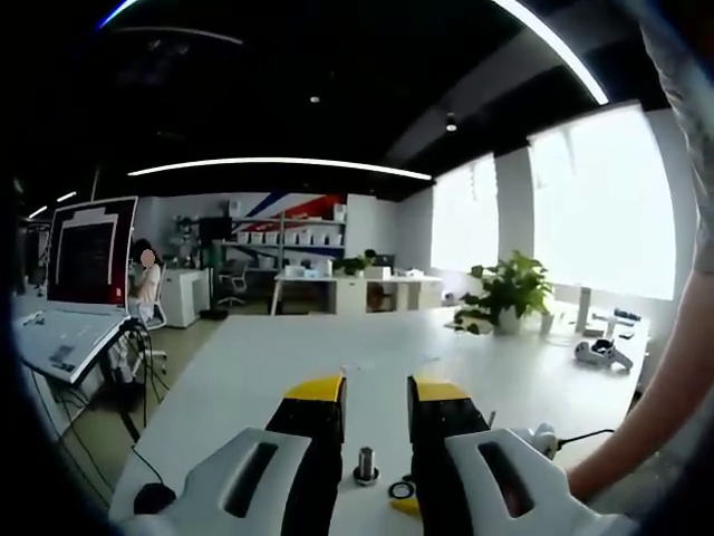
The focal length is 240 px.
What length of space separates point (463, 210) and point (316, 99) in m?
2.73

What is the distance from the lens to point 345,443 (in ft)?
0.99

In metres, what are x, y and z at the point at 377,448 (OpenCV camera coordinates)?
(0.008, 0.273, 0.295)

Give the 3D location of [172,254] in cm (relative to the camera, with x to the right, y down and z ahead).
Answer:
(-437.8, -42.2, 377.0)

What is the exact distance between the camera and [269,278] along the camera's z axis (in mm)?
4946

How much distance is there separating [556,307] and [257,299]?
481.0 centimetres

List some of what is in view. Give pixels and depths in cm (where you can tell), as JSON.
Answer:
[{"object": "potted plant", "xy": [504, 302], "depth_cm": 82.3}, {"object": "washer", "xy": [401, 489]}, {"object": "stud", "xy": [365, 465], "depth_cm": 21.9}]

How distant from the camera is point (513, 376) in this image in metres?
0.50

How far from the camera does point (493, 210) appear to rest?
2.88m

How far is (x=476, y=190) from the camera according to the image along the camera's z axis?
320.8 centimetres

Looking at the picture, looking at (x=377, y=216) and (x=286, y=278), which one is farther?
(x=377, y=216)

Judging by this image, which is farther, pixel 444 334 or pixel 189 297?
pixel 189 297

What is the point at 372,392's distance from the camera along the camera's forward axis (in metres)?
0.47

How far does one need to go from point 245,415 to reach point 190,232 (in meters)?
5.12

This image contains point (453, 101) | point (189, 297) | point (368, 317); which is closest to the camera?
point (368, 317)

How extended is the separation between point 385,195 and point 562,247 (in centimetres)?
454.9

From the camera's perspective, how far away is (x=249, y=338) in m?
0.71

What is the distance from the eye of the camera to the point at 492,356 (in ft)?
2.13
